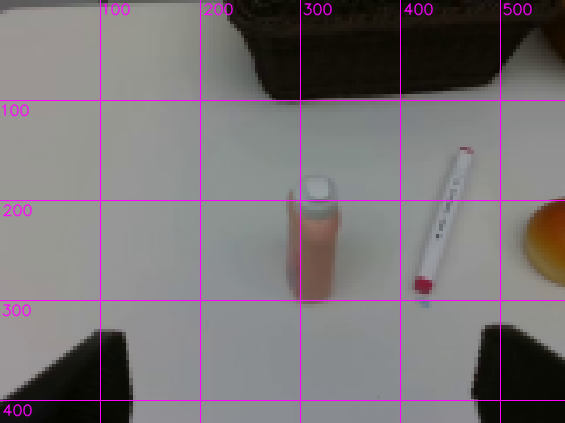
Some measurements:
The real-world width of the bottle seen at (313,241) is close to 3.4 cm.
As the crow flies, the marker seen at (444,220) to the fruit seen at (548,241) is 8.0 cm.
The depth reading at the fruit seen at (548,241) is 35.1 cm.
